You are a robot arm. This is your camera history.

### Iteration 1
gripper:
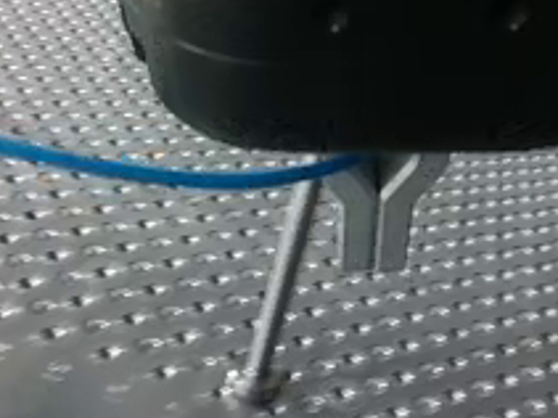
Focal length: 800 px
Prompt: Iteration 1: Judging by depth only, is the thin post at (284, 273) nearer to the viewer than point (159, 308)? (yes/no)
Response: Yes.

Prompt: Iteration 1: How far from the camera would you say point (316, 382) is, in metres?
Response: 0.289


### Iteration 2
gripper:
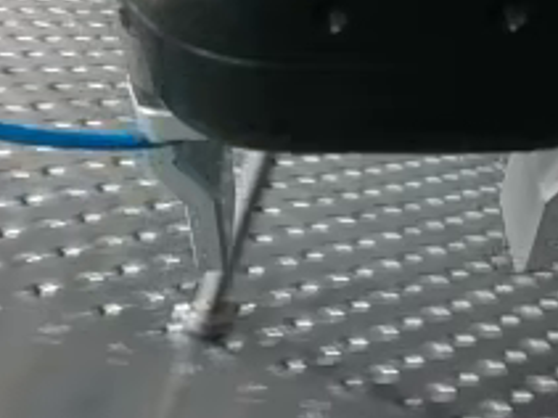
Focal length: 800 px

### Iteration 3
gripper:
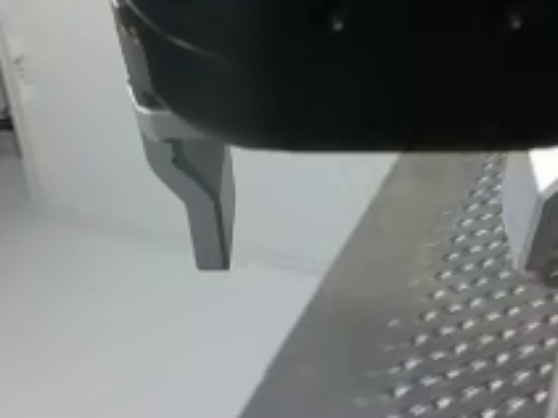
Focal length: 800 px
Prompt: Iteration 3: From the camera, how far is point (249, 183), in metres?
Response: 1.553


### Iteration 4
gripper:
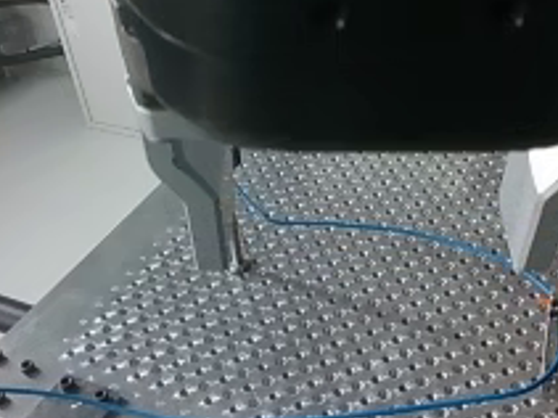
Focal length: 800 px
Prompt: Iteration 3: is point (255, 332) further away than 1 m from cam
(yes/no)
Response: Yes.

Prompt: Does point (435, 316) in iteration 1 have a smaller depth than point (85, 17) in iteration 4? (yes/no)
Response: Yes.

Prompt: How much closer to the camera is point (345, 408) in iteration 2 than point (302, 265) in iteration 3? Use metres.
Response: 1.360

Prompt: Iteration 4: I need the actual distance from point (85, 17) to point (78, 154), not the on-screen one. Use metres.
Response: 0.356

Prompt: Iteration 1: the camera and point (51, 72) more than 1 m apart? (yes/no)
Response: No.

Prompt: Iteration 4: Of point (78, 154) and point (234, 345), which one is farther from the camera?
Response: point (78, 154)

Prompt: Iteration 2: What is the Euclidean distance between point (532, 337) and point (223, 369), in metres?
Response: 0.128

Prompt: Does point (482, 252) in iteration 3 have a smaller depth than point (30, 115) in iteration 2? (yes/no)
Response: No.

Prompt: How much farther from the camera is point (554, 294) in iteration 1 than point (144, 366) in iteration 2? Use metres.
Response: 0.139

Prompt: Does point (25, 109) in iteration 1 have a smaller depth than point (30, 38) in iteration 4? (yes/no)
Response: Yes.

